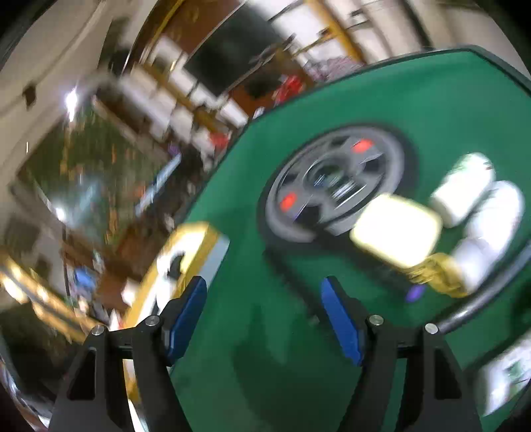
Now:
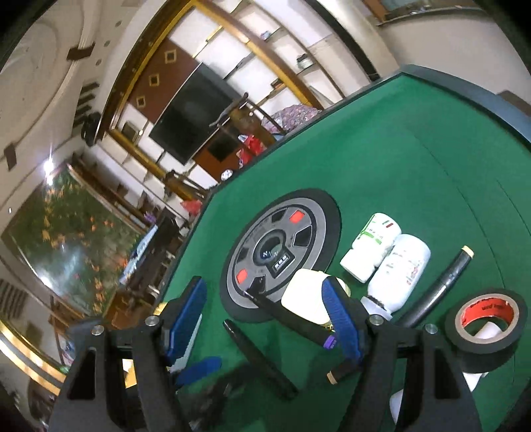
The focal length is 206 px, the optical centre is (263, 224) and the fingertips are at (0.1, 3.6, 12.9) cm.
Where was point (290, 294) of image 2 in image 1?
[364, 225]
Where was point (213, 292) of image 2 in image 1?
[248, 220]
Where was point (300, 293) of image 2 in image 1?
[382, 223]
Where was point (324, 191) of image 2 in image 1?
[396, 126]
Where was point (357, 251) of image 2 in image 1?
[453, 186]
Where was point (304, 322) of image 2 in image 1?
[381, 267]
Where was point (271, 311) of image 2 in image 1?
[329, 248]
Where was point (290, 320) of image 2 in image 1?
[359, 261]
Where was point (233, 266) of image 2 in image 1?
[276, 192]
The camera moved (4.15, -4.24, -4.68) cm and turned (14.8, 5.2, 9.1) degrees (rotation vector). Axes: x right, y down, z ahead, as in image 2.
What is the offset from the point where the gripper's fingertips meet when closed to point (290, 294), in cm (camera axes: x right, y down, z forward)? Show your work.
Match in image 1: (364, 225)
Lens distortion: too large to triangulate
Estimated depth ≈ 19.2 cm
Right of the camera ≈ 2.6 cm
Down from the camera ≈ 6.9 cm
Offset = (right, down, depth) - fingertips = (2.6, 6.9, 19.2) - (0.1, 3.6, 12.9) = (2.5, 3.3, 6.3) cm
Between the fingers? no
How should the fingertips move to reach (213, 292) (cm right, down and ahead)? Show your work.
Match in image 1: (248, 220)
Lens distortion: too large to triangulate
Estimated depth ≈ 33.9 cm
Right of the camera ≈ -8.8 cm
Down from the camera ≈ 11.9 cm
Offset = (right, down, depth) - fingertips = (-8.8, 11.9, 33.9) - (0.1, 3.6, 12.9) = (-8.9, 8.3, 21.0) cm
Between the fingers? no
